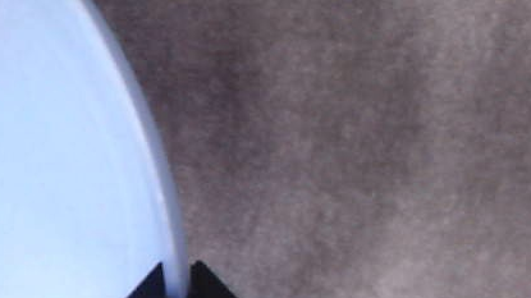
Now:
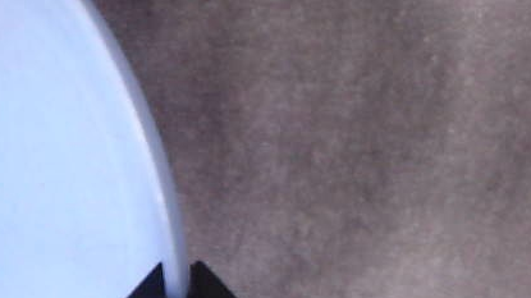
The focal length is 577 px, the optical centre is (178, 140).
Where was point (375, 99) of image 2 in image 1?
[420, 64]
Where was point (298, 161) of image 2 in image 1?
[325, 135]
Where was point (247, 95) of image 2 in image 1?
[267, 55]
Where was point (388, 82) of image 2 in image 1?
[437, 44]
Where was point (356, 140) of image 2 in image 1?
[395, 111]
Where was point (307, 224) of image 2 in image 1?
[333, 207]
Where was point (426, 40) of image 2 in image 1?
out of view
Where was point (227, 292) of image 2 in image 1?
on the gripper
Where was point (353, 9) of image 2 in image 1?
out of view
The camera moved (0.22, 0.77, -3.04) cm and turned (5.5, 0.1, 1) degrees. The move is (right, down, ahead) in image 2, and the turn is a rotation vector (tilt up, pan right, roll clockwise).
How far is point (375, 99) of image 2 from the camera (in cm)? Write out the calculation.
In image 1: (420, 64)
Lens distortion: small
Corrected for the turn = (420, 64) rotated by (-5.5, -0.1, -1) degrees = (416, 116)
Disparity in x = 416 - 375 = 41 px
Pixels from centre = 416 - 178 = 238 px
Depth = (focal length * move right - pixels from centre * move ahead) / disparity = (577 * 0.22 - 238 * (-3.04)) / 41 = (126.94 - (-723.52)) / 41 = 850.46 / 41 = 20.7 cm
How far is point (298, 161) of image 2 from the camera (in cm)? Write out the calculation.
In image 1: (325, 135)
Lens distortion: small
Corrected for the turn = (325, 135) rotated by (-5.5, -0.1, -1) degrees = (325, 188)
Disparity in x = 325 - 298 = 27 px
Pixels from centre = 325 - 178 = 147 px
Depth = (focal length * move right - pixels from centre * move ahead) / disparity = (577 * 0.22 - 147 * (-3.04)) / 27 = (126.94 - (-446.88)) / 27 = 573.82 / 27 = 21.3 cm
